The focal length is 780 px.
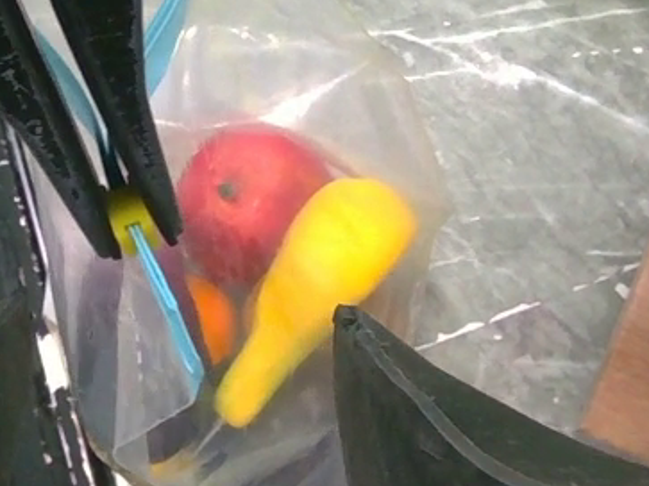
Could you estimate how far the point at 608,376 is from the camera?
35.7 cm

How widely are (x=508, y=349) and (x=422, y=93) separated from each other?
0.14 m

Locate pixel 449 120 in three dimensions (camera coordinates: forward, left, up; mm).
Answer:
(412, -62, 63)

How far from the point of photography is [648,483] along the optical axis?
0.07 m

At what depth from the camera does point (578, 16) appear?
0.43 m

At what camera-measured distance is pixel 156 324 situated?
149 mm

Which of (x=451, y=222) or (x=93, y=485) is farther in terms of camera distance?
(x=451, y=222)

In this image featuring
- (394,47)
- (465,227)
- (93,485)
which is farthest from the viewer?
(394,47)

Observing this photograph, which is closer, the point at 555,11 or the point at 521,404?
the point at 521,404

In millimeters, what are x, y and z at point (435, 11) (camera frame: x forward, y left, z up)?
(432, -58, 126)

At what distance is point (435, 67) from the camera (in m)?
0.42

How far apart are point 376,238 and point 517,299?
152 mm

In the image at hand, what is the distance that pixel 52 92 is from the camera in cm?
12.5

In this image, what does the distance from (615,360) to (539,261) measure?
56mm

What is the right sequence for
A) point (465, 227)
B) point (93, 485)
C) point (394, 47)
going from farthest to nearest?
1. point (394, 47)
2. point (465, 227)
3. point (93, 485)

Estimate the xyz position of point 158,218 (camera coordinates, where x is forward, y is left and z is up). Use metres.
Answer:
(0.153, 0.034, 0.005)

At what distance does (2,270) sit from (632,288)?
310 mm

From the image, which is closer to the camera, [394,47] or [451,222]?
[451,222]

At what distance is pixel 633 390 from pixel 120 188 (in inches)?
10.86

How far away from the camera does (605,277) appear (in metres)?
0.38

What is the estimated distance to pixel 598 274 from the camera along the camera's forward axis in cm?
38.3

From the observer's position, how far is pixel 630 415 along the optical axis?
0.35 metres

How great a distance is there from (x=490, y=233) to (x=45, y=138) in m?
0.29
